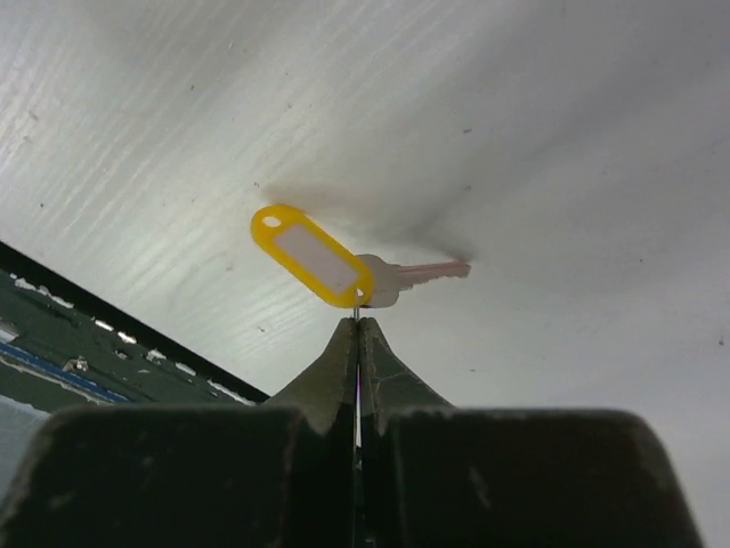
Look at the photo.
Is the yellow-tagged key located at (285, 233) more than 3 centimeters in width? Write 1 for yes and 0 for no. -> 0
